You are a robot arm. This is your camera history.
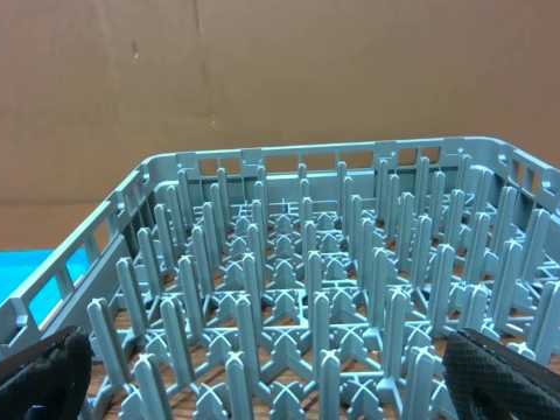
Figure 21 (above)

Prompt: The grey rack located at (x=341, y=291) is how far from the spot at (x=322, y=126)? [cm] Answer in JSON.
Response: {"result_cm": 30.5}

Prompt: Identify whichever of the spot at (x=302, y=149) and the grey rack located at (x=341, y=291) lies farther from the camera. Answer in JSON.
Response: {"result": "spot at (x=302, y=149)"}

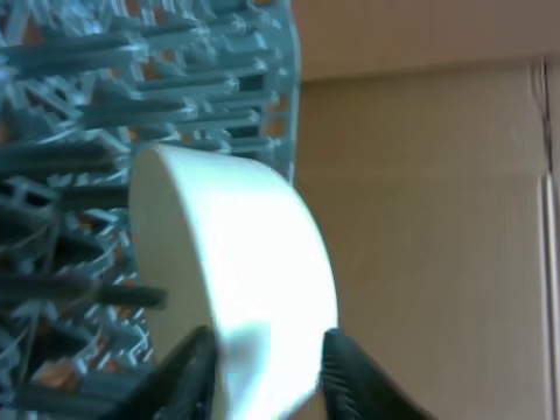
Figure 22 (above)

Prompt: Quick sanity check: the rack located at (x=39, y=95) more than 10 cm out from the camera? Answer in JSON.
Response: {"result": true}

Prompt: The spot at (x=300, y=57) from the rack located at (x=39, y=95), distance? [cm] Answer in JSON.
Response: {"result_cm": 51.5}

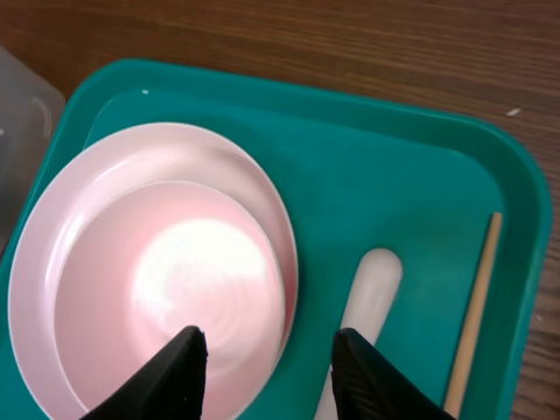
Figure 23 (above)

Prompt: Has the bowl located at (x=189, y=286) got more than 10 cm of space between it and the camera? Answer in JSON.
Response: {"result": true}

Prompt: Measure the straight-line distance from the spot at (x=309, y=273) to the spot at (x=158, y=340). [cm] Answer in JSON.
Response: {"result_cm": 9.6}

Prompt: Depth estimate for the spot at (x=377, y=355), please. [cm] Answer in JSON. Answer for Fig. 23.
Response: {"result_cm": 7.7}

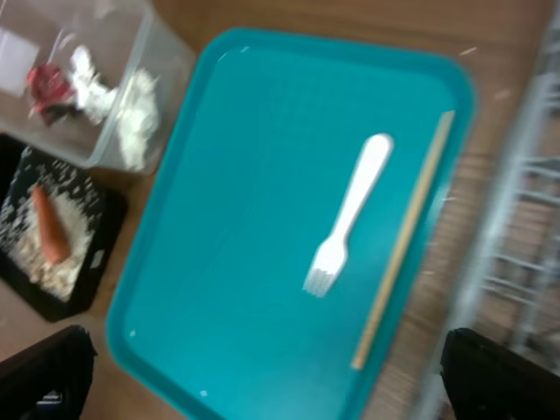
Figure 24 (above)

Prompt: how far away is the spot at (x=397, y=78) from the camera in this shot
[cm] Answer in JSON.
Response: {"result_cm": 36.1}

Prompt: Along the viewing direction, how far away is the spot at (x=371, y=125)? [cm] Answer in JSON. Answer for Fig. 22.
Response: {"result_cm": 68.3}

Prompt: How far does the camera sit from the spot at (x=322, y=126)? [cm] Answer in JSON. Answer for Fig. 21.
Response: {"result_cm": 58.5}

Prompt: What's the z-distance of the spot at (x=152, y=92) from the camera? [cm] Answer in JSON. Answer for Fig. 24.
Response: {"result_cm": 41.3}

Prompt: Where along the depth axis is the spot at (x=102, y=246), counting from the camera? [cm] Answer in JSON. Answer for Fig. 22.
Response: {"result_cm": 23.3}

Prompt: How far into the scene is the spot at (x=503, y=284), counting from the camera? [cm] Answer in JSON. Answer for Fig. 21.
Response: {"result_cm": 31.5}

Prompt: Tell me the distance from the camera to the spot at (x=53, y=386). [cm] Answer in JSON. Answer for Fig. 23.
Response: {"result_cm": 21.9}

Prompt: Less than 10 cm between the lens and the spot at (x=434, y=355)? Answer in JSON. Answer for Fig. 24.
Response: {"result": false}

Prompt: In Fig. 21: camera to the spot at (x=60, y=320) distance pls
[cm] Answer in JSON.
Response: {"result_cm": 29.3}

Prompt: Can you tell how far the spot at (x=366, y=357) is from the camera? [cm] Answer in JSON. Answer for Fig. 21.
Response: {"result_cm": 30.8}

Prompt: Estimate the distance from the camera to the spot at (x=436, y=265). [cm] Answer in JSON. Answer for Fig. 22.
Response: {"result_cm": 61.5}

